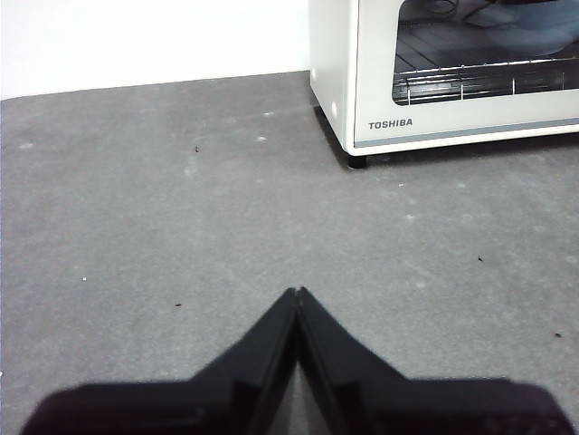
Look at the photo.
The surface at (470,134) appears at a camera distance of 38.8 cm.
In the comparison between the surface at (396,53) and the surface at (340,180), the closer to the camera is the surface at (396,53).
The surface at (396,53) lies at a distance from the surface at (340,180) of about 12.3 cm.
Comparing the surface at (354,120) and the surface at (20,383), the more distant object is the surface at (354,120).
